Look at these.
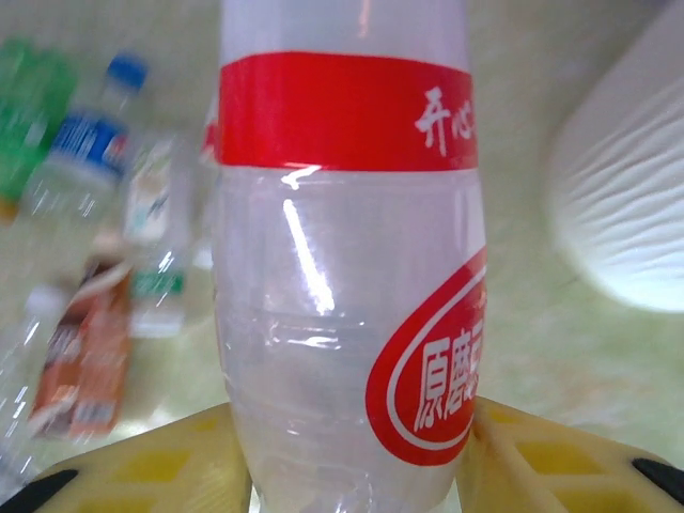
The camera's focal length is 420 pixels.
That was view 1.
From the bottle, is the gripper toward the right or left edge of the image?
right
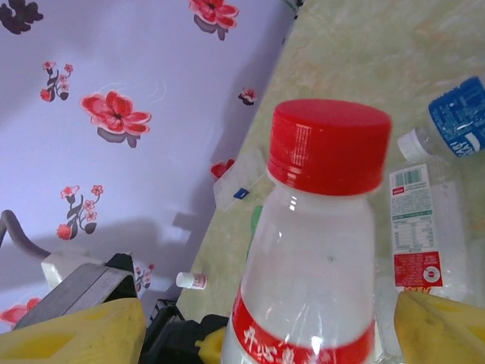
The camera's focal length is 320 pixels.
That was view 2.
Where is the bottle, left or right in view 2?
right
